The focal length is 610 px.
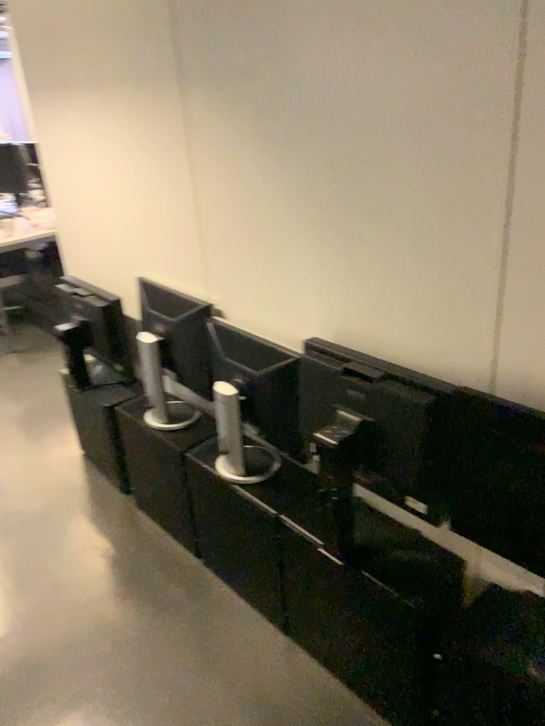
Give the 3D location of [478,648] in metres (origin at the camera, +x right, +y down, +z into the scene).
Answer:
(0.43, 0.59, 1.27)

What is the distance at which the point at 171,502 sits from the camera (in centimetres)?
223

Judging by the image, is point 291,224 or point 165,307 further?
point 165,307

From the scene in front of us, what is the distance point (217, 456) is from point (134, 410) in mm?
557

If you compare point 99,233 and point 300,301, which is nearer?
point 300,301

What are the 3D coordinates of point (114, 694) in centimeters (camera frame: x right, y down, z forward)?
(-45, 93, 173)

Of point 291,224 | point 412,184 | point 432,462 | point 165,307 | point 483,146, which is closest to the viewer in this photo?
point 483,146

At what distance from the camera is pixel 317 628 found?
1733 millimetres

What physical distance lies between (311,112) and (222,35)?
1.17ft

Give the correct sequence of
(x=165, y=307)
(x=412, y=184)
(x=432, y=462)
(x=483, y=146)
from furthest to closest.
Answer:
(x=165, y=307) > (x=432, y=462) > (x=412, y=184) > (x=483, y=146)

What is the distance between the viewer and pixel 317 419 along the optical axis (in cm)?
152

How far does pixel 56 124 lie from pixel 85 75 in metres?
0.39

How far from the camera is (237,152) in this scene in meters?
1.63

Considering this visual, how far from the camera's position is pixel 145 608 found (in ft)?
6.60

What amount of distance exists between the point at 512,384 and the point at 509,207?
0.35m

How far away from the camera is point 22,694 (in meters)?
1.76

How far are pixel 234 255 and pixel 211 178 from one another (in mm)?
229

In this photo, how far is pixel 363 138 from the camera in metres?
1.30

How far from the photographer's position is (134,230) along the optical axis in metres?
2.20

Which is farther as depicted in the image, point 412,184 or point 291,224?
point 291,224

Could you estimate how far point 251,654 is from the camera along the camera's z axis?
182 cm

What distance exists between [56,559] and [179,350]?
0.94 metres

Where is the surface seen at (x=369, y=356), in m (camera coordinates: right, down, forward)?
(0.24, -0.02, 1.49)
